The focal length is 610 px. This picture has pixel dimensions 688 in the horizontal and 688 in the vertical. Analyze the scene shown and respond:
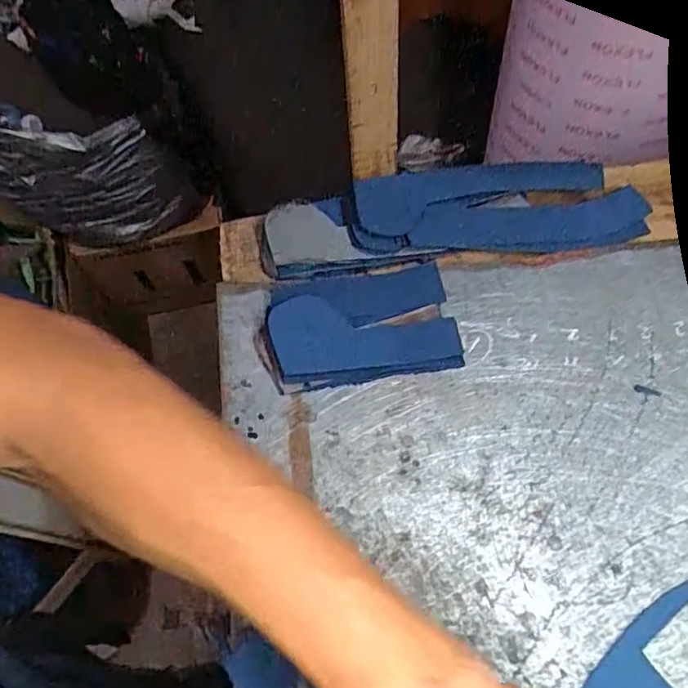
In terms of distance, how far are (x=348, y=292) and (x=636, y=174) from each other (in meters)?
0.282

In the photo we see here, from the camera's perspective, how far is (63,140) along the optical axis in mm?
1084

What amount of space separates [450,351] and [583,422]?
0.350ft

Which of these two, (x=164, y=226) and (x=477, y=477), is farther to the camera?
(x=164, y=226)

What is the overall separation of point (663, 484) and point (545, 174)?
10.55 inches

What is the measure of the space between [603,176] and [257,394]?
34.7cm

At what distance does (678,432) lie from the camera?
0.438m

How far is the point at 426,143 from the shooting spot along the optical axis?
130.5cm

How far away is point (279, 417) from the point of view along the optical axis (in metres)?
0.451

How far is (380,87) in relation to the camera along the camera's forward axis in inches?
18.09

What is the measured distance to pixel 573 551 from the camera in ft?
1.322

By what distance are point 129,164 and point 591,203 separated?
89.8 centimetres

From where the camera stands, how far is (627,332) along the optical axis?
0.475 m

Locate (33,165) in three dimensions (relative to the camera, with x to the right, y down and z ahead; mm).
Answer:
(-562, -323, 1112)

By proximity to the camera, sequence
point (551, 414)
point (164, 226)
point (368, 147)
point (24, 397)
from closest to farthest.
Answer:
point (24, 397) < point (551, 414) < point (368, 147) < point (164, 226)

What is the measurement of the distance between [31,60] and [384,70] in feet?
3.448

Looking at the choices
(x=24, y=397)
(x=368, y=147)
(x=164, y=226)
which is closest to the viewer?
(x=24, y=397)

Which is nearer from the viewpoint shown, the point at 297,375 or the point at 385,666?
the point at 385,666

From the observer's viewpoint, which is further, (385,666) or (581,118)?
(581,118)

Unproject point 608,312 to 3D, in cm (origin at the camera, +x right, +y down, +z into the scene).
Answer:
(20.8, -2.5, 48.4)

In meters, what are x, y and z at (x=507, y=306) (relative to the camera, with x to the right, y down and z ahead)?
(0.130, -0.029, 0.486)

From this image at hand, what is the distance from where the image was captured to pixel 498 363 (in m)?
0.465

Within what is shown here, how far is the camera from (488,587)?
1.290 feet
